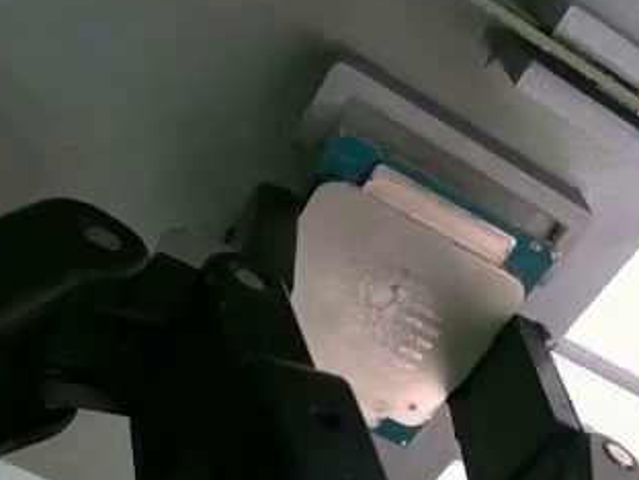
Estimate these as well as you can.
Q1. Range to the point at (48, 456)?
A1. 20.4 centimeters

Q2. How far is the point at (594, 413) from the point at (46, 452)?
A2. 13.9 centimeters

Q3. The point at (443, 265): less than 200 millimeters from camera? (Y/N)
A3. Y

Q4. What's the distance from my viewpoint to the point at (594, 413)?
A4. 19.5 centimeters

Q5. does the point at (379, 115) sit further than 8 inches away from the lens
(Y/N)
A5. N

